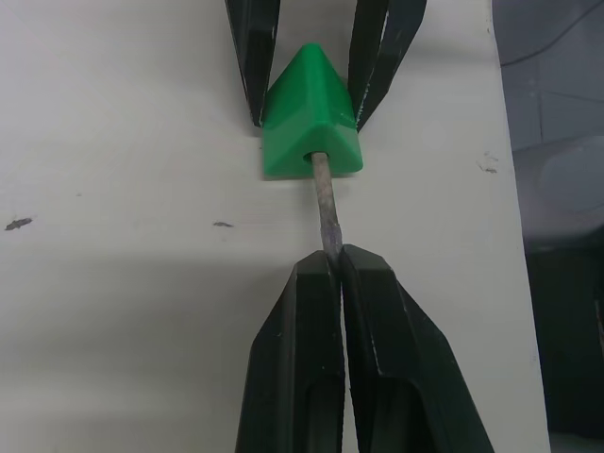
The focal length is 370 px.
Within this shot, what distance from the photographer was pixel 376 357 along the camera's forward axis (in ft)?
0.20

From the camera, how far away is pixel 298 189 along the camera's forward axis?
127mm

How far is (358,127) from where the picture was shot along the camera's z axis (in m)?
0.13

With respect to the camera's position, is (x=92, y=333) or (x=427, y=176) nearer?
(x=92, y=333)

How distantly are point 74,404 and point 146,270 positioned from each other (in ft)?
0.14

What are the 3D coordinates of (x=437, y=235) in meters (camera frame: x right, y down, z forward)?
(0.047, 0.003, 0.128)

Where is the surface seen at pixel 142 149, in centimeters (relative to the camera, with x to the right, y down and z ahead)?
(-5.5, -2.6, 12.6)

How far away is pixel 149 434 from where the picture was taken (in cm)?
10.2

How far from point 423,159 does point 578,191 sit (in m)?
0.21

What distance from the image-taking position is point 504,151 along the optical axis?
0.466 feet

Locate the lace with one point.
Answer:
(324, 198)

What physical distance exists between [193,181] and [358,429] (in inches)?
3.53

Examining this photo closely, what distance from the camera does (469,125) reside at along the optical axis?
0.14 meters

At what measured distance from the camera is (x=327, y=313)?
0.218 ft

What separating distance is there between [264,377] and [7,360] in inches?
3.57

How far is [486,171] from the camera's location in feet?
0.45
